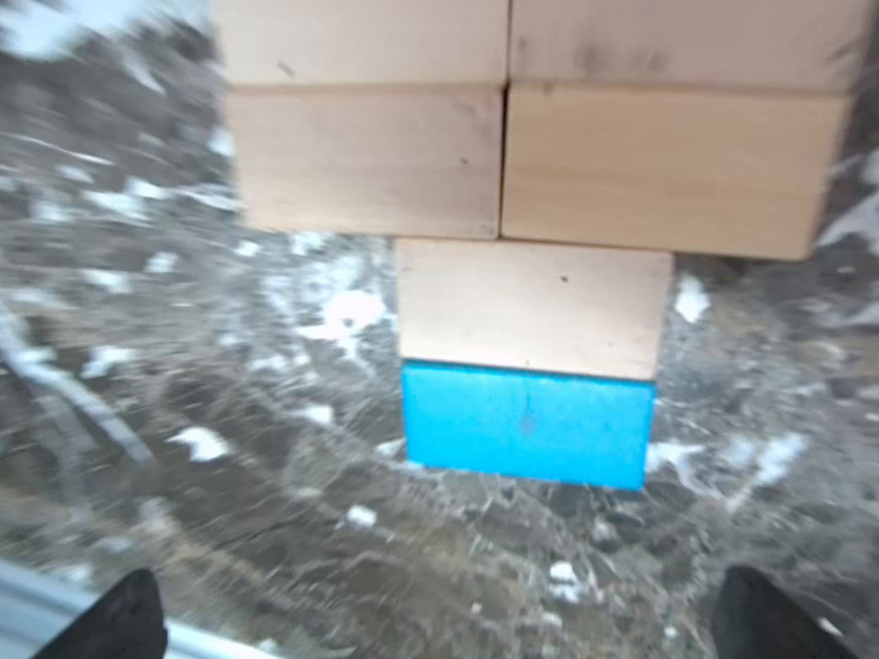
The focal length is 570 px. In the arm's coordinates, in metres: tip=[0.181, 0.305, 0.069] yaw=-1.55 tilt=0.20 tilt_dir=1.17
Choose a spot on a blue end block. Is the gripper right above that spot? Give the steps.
Blue end block: pixel (525, 425)
Going straight down, the gripper lands at: (480, 425)
Gap right in the picture ~ 0.011 m
Gap up in the picture ~ 0.002 m
Picture right, in the arm's axes = (cos(yaw), sin(yaw)) = (cos(-1.55), sin(-1.55)) = (0.021, -1.000)
Picture up, in the arm's axes = (-sin(yaw), cos(yaw)) = (1.000, 0.021)
Move = gap right * picture right + gap up * picture up = 0.011 * (0.021, -1.000) + 0.002 * (1.000, 0.021) = (0.002, -0.011) m
New position = tip + move = (0.181, 0.305) + (0.002, -0.011) = (0.183, 0.294) m
Length of the move = sqrt(0.002**2 + (-0.011)**2) = 0.011 m
Lined up (within 0.02 m)? 0.011 < 0.02, so yes
